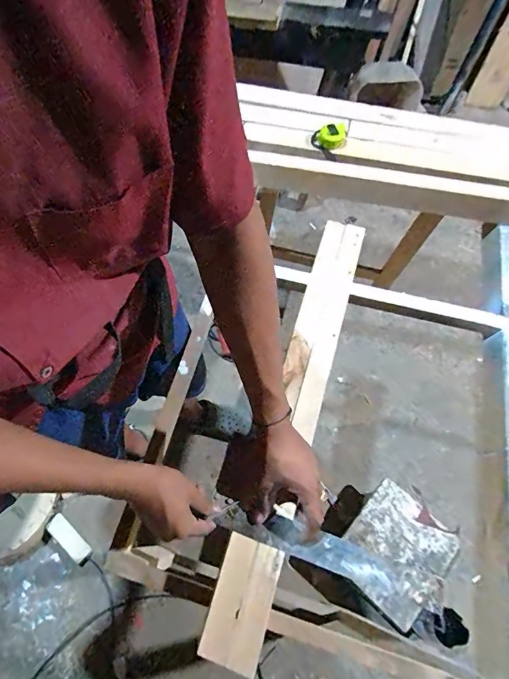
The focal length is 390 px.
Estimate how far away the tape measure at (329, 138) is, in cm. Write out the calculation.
Edge pixels: (311, 136), (347, 136)
Real span: about 8.3 cm
Span in pixels = 347 - 311 = 36 px
Depth = focal length * real span / span in pixels = 390 * 8.3 / 36 = 89.9 cm
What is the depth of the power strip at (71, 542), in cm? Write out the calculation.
Edge pixels: (50, 519), (86, 561)
Real span: about 17.7 cm
Span in pixels = sqrt((86 - 50)^2 + (561 - 519)^2) = 55 px
Depth = focal length * real span / span in pixels = 390 * 17.7 / 55 = 125.5 cm
